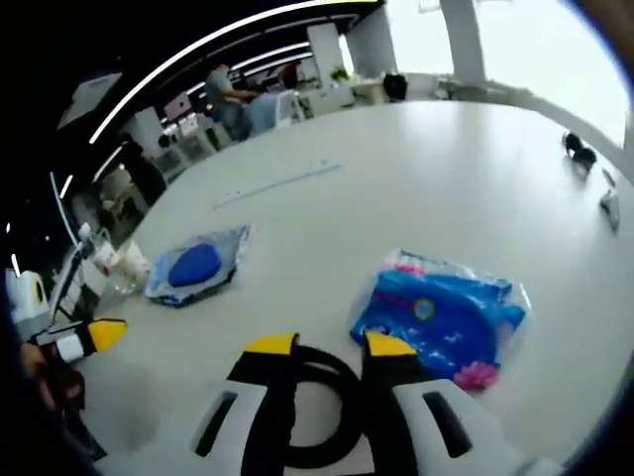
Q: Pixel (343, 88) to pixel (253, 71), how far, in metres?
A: ~3.318 m
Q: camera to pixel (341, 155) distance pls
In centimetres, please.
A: ~43.4 cm
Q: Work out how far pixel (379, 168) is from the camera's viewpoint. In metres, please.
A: ~0.357 m
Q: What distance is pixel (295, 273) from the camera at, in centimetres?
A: ~23.3 cm
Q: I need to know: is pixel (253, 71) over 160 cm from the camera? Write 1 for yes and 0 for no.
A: 1
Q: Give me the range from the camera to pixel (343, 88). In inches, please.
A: ~96.3 in
